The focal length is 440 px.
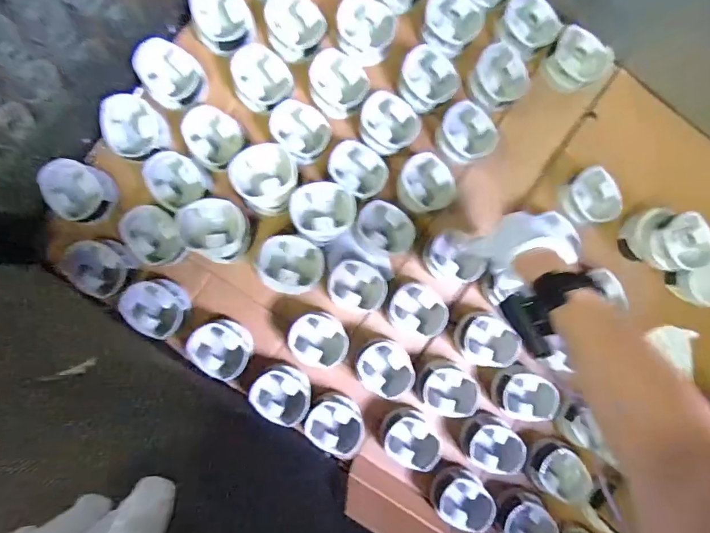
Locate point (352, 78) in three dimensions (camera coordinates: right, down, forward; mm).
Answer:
(-3, -254, 607)

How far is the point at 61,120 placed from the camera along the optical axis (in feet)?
2.366

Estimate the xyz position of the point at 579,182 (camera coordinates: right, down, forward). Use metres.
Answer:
(0.319, -0.119, 0.629)

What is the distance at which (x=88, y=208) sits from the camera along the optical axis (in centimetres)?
56.0

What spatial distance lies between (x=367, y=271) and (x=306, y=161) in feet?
0.563

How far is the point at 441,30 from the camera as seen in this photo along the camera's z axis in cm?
61.2

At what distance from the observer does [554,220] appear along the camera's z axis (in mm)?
621

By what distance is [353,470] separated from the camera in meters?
0.606

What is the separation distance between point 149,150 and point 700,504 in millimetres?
640

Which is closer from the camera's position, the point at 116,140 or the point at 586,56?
the point at 116,140

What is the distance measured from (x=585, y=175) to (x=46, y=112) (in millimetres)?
837

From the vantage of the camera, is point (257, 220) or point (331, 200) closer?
point (331, 200)

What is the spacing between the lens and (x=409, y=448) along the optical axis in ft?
1.987

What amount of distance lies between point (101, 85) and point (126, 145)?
0.270 metres

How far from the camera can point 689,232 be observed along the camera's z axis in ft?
1.904

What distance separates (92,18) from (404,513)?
92.0 cm

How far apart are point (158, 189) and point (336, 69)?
11.13 inches

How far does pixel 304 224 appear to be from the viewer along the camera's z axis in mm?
568

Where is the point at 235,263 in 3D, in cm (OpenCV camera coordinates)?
(-16.9, -0.3, 62.7)

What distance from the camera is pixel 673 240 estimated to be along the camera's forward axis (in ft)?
1.901
